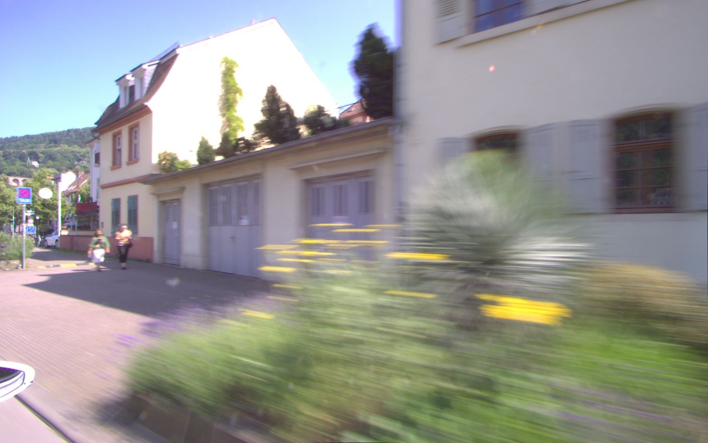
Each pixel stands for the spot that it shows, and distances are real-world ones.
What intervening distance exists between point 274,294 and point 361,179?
3.32 m

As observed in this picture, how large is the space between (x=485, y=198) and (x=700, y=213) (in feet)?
15.2

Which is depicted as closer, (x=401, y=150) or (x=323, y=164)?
(x=401, y=150)

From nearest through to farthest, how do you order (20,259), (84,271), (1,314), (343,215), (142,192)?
(1,314), (343,215), (84,271), (20,259), (142,192)

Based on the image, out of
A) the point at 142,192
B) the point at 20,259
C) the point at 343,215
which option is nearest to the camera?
the point at 343,215

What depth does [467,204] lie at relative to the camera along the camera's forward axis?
2.58 metres

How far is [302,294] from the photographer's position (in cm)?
863

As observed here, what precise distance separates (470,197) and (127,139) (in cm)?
2145

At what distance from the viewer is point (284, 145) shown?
11.2m

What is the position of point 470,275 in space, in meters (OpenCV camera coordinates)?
(0.88, 0.34, 2.73)

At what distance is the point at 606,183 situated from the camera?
18.7ft

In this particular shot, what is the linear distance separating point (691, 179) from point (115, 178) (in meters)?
23.6

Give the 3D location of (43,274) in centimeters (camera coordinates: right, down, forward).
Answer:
(-1042, 147, 1213)

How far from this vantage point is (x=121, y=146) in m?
20.2

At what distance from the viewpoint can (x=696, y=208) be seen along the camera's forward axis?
5.12 meters

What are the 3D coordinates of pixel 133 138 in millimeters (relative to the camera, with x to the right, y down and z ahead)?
(-11588, -4518, 19010)

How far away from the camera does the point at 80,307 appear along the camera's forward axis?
6.87 m

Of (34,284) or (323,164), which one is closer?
(323,164)

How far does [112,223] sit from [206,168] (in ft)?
37.7

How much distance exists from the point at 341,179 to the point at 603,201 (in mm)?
5460

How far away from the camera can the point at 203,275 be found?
1185 cm

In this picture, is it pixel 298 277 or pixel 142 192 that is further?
pixel 142 192

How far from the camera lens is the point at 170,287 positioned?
946 centimetres
